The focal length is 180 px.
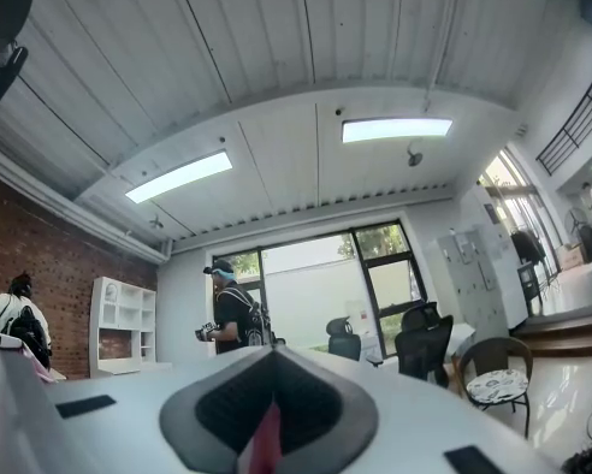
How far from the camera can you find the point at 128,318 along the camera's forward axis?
184.9cm

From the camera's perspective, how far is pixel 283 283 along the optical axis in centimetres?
300.1

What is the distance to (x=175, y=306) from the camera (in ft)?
8.646

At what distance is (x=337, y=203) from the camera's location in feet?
10.153

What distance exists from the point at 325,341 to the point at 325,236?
179.8 cm

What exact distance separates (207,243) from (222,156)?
6.693 ft

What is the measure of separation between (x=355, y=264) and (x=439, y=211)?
6.442 feet

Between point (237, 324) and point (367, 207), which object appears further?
point (367, 207)

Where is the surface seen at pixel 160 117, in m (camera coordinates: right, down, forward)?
(-1.189, -1.133, 1.246)

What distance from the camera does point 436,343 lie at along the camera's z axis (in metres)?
0.978

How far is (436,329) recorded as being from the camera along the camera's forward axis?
3.231ft

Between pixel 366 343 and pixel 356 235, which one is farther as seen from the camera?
pixel 356 235

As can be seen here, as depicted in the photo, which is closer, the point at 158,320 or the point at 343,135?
the point at 343,135

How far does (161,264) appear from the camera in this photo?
9.864 ft

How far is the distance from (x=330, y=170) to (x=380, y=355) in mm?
2493

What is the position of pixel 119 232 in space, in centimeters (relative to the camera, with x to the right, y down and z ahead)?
(-244.8, -12.6, 187.1)

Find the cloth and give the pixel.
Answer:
(261, 457)

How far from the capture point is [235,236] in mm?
3031
